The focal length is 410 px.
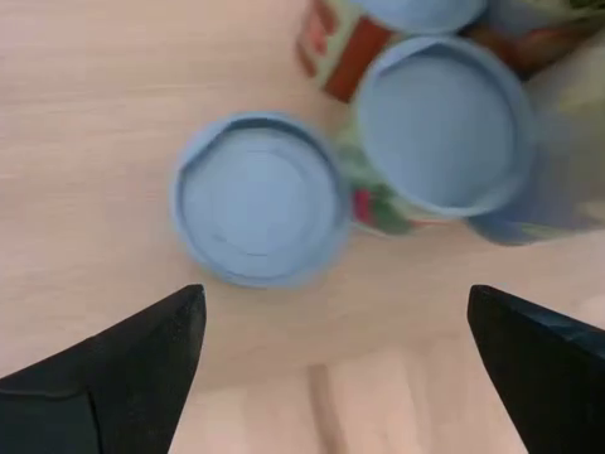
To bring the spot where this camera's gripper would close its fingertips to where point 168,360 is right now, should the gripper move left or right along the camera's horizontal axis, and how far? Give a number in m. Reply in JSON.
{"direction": "left", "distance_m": 0.038}

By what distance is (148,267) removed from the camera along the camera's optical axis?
0.164 metres

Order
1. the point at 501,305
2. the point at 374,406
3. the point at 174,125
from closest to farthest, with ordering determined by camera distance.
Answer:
the point at 501,305
the point at 174,125
the point at 374,406

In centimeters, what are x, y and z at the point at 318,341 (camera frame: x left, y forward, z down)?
(-0.7, 17.2, 4.8)

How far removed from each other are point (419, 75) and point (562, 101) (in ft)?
0.154

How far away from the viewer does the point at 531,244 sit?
7.91 inches

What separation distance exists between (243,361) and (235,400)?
0.170ft

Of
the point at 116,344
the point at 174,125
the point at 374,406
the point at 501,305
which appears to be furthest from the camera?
the point at 374,406

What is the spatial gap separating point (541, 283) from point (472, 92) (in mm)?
108

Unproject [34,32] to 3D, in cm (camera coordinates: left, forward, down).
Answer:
(11.3, 17.2, -8.2)

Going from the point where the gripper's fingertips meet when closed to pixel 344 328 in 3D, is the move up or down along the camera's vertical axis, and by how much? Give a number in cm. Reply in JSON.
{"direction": "down", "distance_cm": 2.4}

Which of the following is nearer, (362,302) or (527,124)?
(527,124)

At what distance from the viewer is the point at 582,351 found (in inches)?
2.67

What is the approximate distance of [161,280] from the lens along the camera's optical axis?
0.164m

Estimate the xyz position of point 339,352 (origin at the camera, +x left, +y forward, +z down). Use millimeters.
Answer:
(-16, 173, 54)

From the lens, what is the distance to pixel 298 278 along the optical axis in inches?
5.73

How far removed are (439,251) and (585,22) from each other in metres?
0.103

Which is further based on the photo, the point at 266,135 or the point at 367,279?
the point at 367,279

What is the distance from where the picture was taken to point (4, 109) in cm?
16.4

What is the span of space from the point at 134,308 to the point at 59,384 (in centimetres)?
10.8

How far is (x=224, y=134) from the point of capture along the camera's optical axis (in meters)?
0.149

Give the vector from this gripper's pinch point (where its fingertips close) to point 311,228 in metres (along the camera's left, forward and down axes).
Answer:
(0.008, 0.042, -0.019)

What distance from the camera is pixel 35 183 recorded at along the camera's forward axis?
0.161 metres

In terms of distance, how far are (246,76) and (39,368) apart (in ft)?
0.508

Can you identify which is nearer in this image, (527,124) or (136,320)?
(136,320)

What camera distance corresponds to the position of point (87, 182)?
16.5 centimetres

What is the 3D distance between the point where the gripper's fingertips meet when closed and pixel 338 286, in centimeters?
7.0
